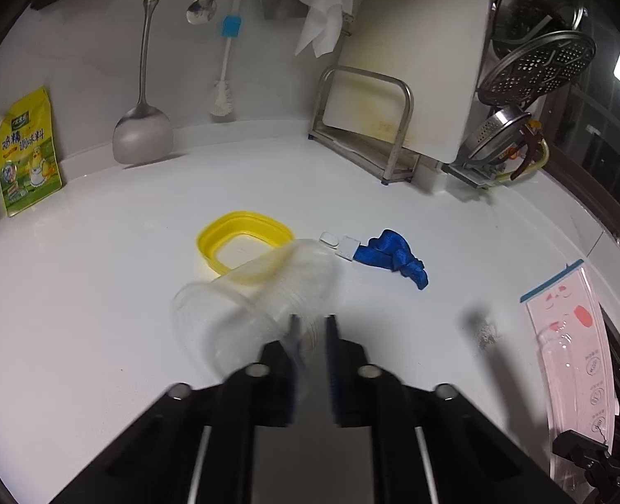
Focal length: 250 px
Checking the surface at (323, 352) against the surface at (397, 259), the farther from the camera turns out to be the surface at (397, 259).
Looking at the surface at (335, 228) and the surface at (172, 285), the camera sits closer to the surface at (172, 285).
The depth at the surface at (181, 200) is 25.6 centimetres.
Of the surface at (460, 214) and the surface at (509, 291), the shallower in depth is the surface at (509, 291).
Going straight from the surface at (460, 214) to the surface at (335, 228) covers 25.6 centimetres.
